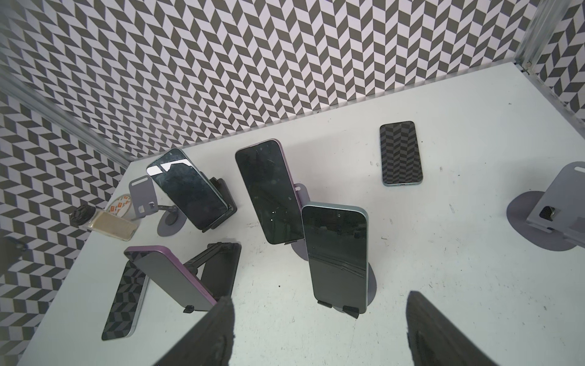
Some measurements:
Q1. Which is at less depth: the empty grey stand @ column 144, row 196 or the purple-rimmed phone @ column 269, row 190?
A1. The purple-rimmed phone is nearer the lens.

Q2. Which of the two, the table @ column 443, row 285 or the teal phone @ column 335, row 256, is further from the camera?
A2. The table lies farther out.

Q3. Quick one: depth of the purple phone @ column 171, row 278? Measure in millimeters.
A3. Maybe 294 mm.

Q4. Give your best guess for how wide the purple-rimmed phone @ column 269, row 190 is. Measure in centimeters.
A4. I'd put it at 6.8 cm.

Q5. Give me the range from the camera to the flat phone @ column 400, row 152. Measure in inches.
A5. Its depth is about 16.0 in.

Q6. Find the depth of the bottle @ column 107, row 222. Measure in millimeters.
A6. Roughly 451 mm.

